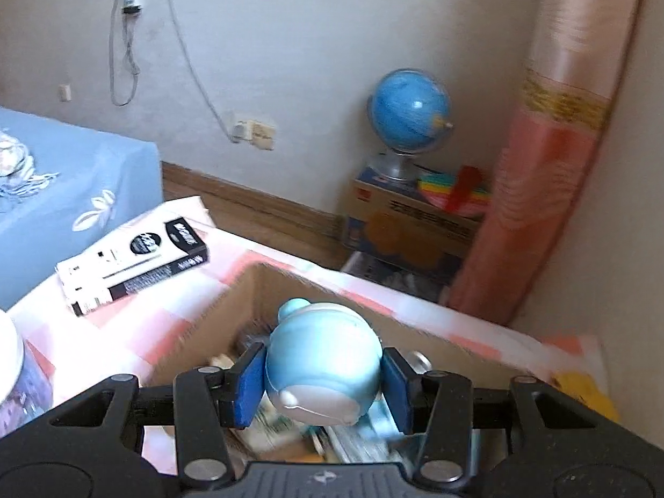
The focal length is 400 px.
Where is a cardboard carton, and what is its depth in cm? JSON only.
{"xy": [415, 221], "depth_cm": 97.0}
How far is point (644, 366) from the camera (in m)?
0.278
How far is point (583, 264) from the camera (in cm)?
52.5
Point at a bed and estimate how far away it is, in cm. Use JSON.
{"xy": [15, 215], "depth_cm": 55.7}
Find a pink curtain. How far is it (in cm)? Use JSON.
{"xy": [554, 161], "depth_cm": 60.7}
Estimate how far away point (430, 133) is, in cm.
90.2
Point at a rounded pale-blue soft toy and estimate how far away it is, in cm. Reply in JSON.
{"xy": [318, 365], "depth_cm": 11.9}
